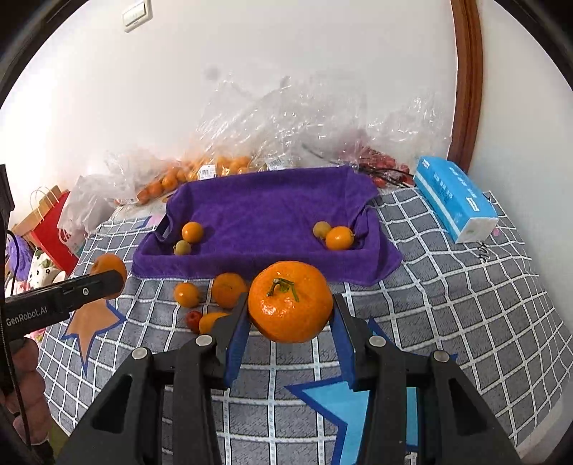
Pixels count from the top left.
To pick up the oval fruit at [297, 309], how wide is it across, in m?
It measures about 0.042 meters.
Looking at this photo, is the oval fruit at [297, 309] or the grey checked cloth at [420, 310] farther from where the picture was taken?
Looks like the grey checked cloth.
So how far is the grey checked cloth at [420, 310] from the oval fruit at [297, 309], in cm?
Just about 17.7 centimeters.
